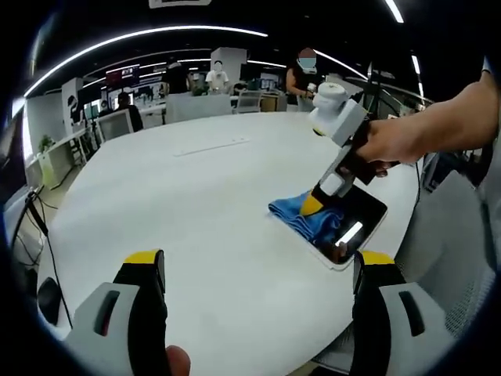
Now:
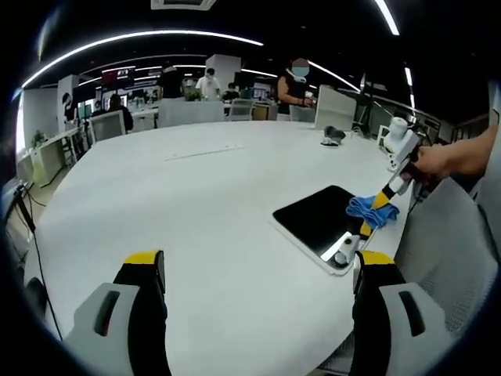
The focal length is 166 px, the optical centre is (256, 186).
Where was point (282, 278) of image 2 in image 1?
[281, 272]
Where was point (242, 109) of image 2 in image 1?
[250, 100]
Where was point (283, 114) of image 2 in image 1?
[292, 105]
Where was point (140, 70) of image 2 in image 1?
[145, 67]
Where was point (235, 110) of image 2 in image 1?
[242, 101]
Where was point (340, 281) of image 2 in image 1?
[339, 276]
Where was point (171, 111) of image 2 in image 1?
[177, 107]
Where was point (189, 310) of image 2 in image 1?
[191, 301]
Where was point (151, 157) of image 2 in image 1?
[158, 154]
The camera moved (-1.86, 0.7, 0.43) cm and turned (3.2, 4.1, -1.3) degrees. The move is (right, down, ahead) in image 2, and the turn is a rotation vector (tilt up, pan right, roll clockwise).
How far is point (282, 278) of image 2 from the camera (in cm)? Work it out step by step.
In image 1: (281, 272)
Lens distortion: too large to triangulate
Depth by eye ≈ 19.6 cm
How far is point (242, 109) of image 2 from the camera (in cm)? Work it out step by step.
In image 1: (250, 100)
Lens distortion: too large to triangulate
Depth by eye ≈ 281.6 cm
